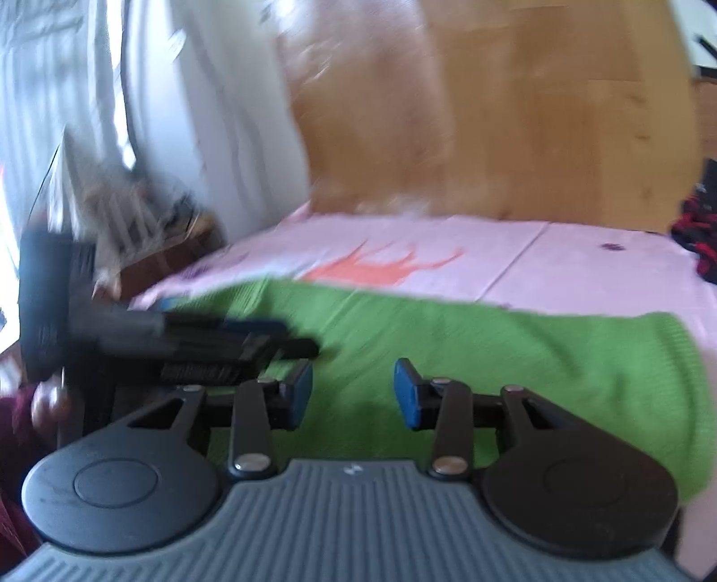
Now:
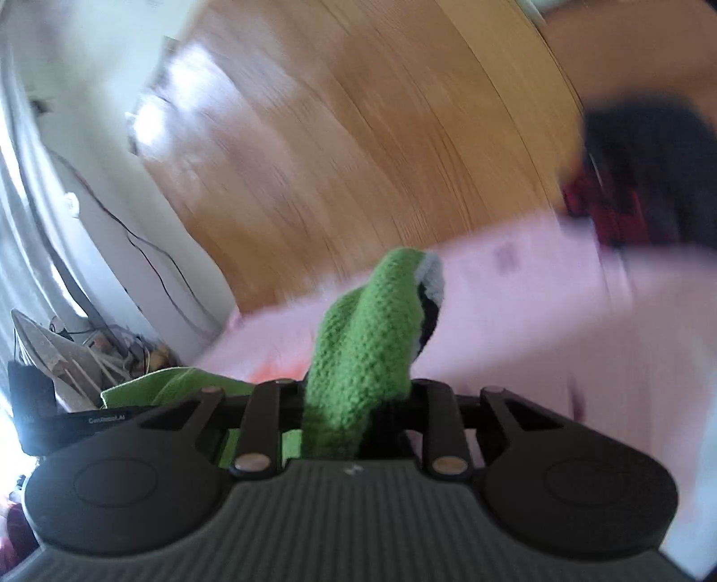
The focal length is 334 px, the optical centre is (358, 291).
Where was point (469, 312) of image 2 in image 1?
[573, 284]
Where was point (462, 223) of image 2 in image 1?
[572, 211]
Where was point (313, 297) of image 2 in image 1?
[397, 220]
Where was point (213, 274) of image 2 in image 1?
[296, 162]
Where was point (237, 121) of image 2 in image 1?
[399, 28]
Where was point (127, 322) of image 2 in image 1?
[178, 177]
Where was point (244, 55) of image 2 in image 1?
out of view
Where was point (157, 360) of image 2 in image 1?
[201, 224]
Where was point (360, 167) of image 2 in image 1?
[505, 119]
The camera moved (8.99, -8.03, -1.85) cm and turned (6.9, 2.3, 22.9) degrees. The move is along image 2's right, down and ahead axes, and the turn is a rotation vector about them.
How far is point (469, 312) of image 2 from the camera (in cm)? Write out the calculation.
Same point in image 1: (573, 284)
Lens distortion: too large to triangulate
Estimated depth ≈ 33.8 cm
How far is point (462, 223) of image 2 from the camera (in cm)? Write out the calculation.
Same point in image 1: (572, 211)
Lens distortion: too large to triangulate
Estimated depth ≈ 45.8 cm
